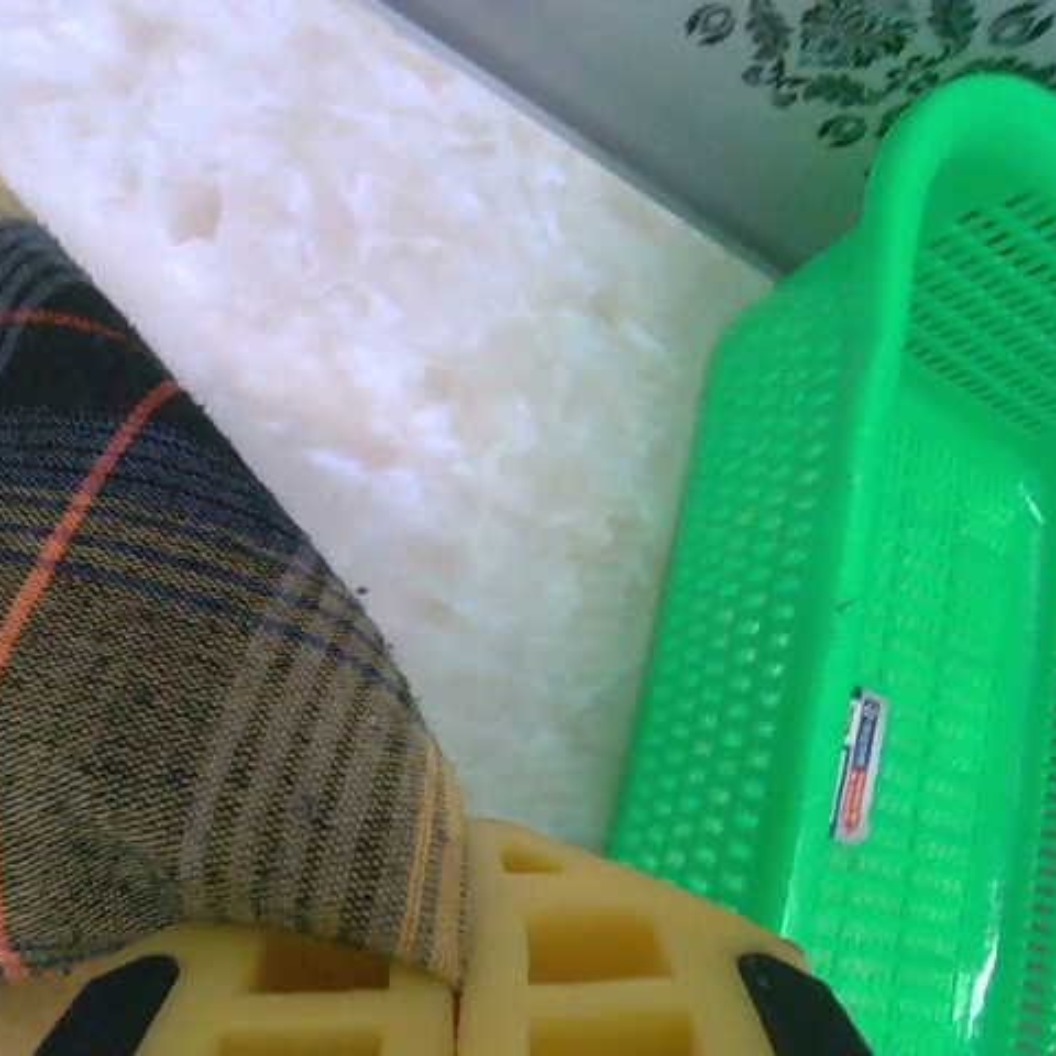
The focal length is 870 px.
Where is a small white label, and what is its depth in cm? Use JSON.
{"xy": [870, 709], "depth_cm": 31.8}
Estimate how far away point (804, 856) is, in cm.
17.2
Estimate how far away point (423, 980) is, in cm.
6.1
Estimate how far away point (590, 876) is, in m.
0.076
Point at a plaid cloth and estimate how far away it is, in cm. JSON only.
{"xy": [69, 702], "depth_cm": 6.6}
